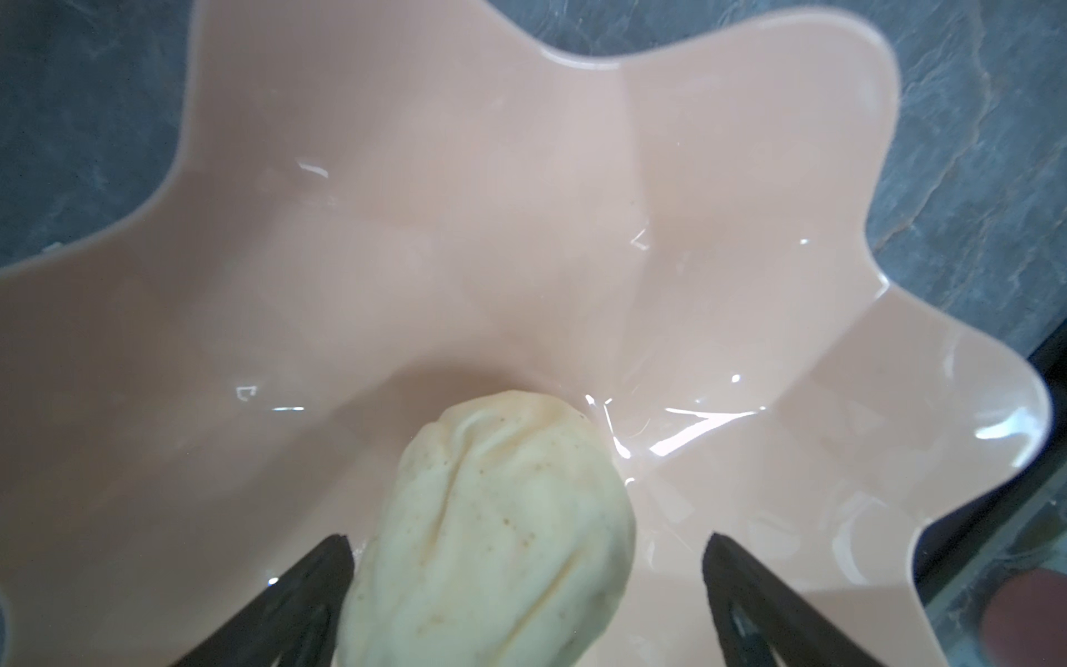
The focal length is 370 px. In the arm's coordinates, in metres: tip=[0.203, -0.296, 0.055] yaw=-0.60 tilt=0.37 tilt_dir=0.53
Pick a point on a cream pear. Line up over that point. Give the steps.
Cream pear: pixel (496, 519)
Where the gripper would land: (526, 555)
Error right in the image ≈ -0.009 m
Error up in the image ≈ 0.020 m
Image right, in the arm's axes = (cos(yaw), sin(yaw)) = (cos(-0.60), sin(-0.60)) = (0.825, -0.565)
Image up, in the arm's axes = (-sin(yaw), cos(yaw)) = (0.565, 0.825)
Move = error right × image right + error up × image up = -0.009 × (0.825, -0.565) + 0.020 × (0.565, 0.825) = (0.004, 0.022) m
Goal = tip + move = (0.203, -0.296) + (0.004, 0.022) = (0.207, -0.274) m
Distance to move = √(0.004² + 0.022²) = 0.022 m
Already lined up (within 0.02 m)? 0.022 ≥ 0.02, so no
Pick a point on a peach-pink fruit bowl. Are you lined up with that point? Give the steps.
Peach-pink fruit bowl: pixel (519, 231)
Where the gripper would land: (526, 555)
Error right in the image ≈ 0.000 m
Error up in the image ≈ 0.075 m
Image right, in the arm's axes = (cos(yaw), sin(yaw)) = (cos(-0.60), sin(-0.60)) = (0.825, -0.565)
Image up, in the arm's axes = (-sin(yaw), cos(yaw)) = (0.565, 0.825)
Move = error right × image right + error up × image up = 0.000 × (0.825, -0.565) + 0.075 × (0.565, 0.825) = (0.042, 0.062) m
Goal = tip + move = (0.203, -0.296) + (0.042, 0.062) = (0.245, -0.234) m
Distance to move = √(0.042² + 0.062²) = 0.075 m
Lined up (within 0.02 m)? 0.075 ≥ 0.02, so no
